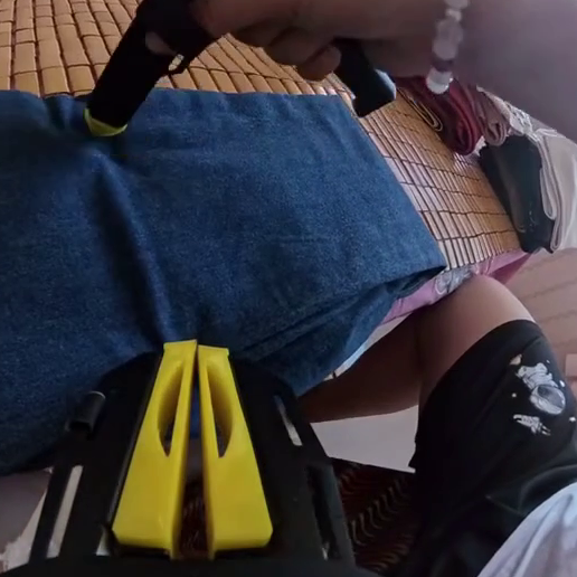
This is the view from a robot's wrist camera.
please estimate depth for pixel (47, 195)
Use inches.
The estimated depth of pixel (47, 195) from the camera is 5.0 in.

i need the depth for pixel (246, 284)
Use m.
Pixel (246, 284) has a depth from the camera of 0.172 m.

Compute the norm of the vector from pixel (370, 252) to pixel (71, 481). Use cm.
The Euclidean distance from pixel (370, 252) to pixel (71, 481) measures 22.5 cm.

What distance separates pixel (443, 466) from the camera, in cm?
Seen from the camera, pixel (443, 466) lies at a depth of 27.3 cm.

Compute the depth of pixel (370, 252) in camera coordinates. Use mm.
Pixel (370, 252) lies at roughly 234 mm from the camera.

